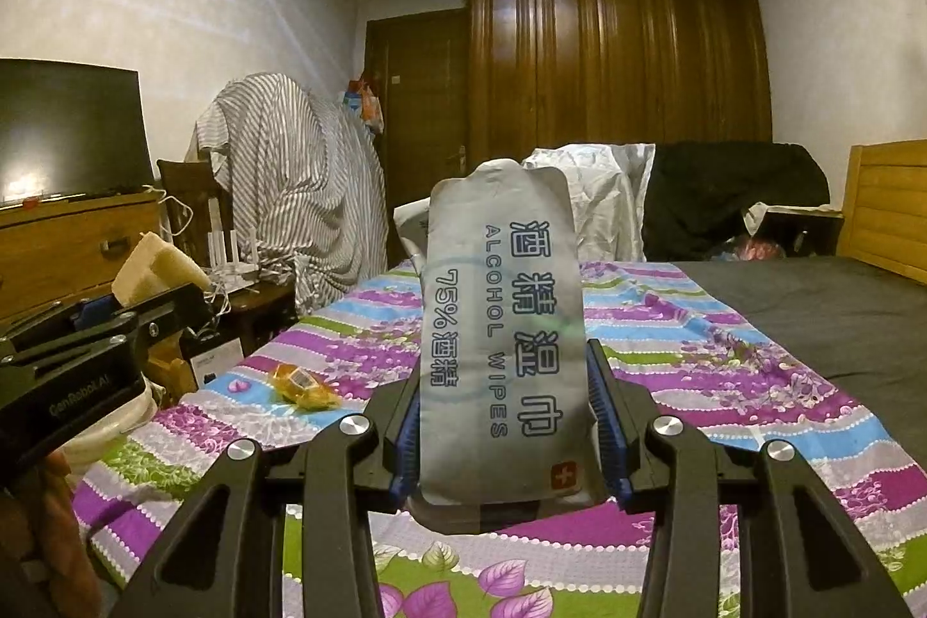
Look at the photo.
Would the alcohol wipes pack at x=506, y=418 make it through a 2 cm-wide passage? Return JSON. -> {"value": false}
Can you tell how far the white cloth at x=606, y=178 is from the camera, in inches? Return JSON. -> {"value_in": 64.5}
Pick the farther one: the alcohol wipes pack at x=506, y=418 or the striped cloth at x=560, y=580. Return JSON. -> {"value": "striped cloth"}
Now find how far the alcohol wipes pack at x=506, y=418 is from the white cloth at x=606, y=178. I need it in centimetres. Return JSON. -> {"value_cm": 164.6}
